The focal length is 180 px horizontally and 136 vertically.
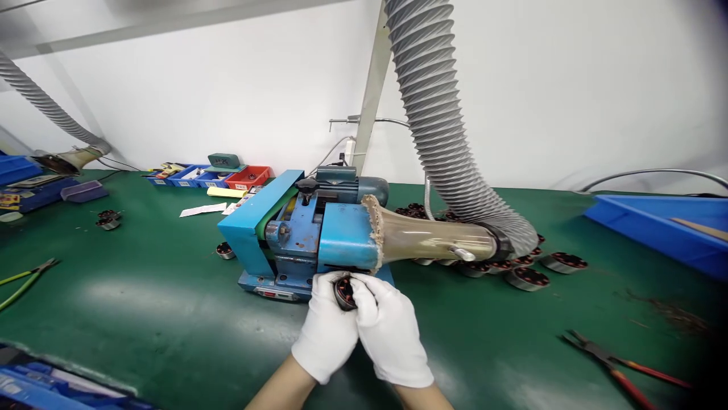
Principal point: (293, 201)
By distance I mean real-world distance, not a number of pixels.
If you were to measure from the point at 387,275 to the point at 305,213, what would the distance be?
8.44 inches

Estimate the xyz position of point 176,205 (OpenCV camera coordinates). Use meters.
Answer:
(-0.537, 0.023, 0.810)

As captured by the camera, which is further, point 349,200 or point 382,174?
point 382,174

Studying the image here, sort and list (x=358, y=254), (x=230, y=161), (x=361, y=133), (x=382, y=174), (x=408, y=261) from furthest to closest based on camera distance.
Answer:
(x=230, y=161), (x=382, y=174), (x=361, y=133), (x=408, y=261), (x=358, y=254)

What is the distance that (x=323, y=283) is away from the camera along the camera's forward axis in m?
0.228

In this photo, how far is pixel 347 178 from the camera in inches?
16.87

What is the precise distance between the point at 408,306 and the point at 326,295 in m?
0.090

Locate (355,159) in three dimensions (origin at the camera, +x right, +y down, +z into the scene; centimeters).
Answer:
(21.5, -19.4, 61.8)

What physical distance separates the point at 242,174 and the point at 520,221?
2.867ft

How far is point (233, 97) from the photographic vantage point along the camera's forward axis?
0.687 meters

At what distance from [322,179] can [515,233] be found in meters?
0.338

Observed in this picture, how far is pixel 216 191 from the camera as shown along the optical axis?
70.1 cm

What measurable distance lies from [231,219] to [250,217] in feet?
0.084

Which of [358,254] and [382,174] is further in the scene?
[382,174]

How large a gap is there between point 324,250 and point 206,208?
1.772 feet

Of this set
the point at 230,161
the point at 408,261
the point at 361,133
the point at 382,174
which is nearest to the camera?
the point at 408,261

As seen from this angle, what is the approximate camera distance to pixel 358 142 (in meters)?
0.578

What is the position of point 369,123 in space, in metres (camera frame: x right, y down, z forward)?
(0.223, -0.307, 0.522)

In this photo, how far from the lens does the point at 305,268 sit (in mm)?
287

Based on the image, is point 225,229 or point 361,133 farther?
point 361,133

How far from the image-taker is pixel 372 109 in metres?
0.494

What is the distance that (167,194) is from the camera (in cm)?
84.8

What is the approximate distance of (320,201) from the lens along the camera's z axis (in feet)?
1.317
